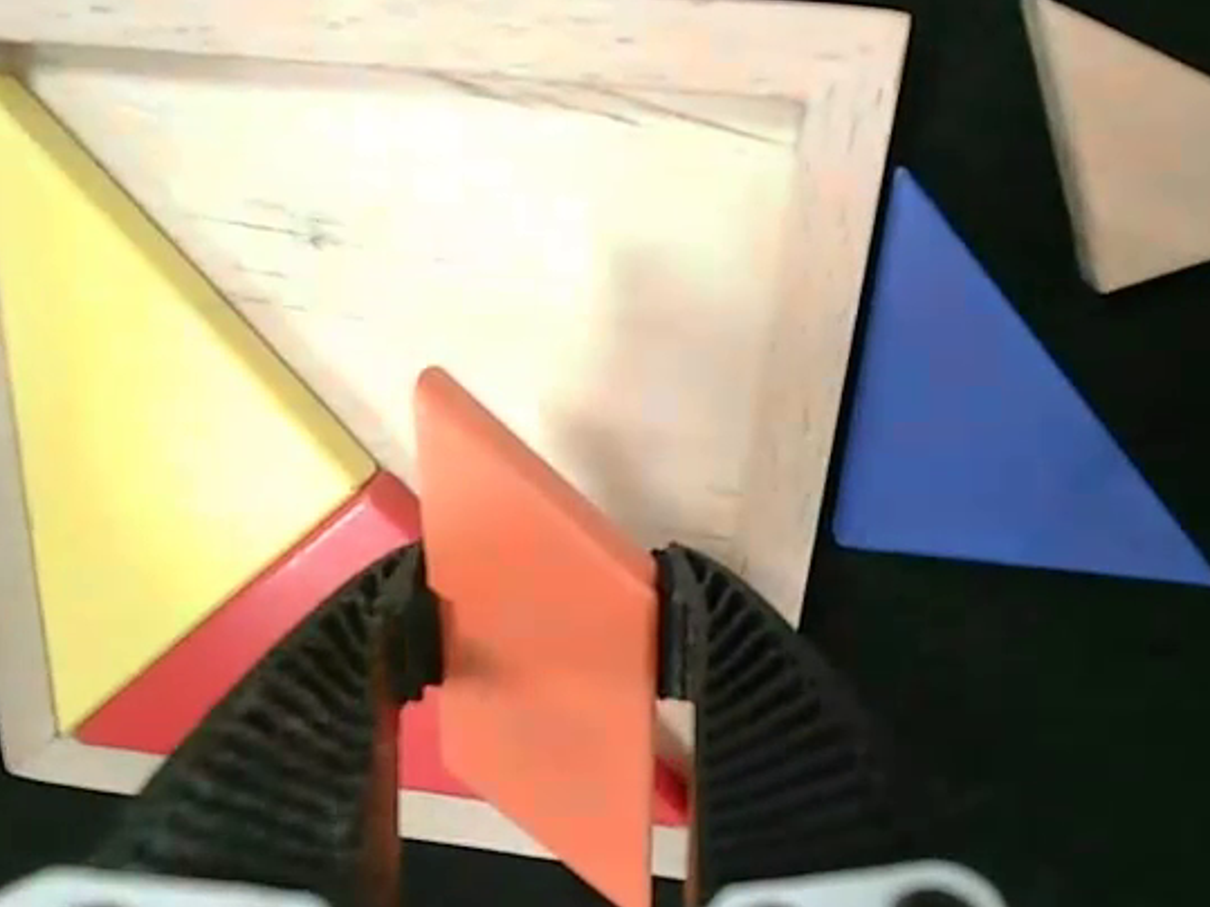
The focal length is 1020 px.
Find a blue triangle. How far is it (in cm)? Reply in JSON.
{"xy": [977, 456], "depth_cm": 13.2}
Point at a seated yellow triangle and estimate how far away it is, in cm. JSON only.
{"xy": [185, 459], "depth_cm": 14.9}
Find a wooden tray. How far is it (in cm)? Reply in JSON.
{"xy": [593, 200], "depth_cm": 12.8}
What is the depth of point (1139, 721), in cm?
14.7
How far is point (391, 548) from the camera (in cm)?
14.4
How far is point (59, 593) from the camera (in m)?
0.156
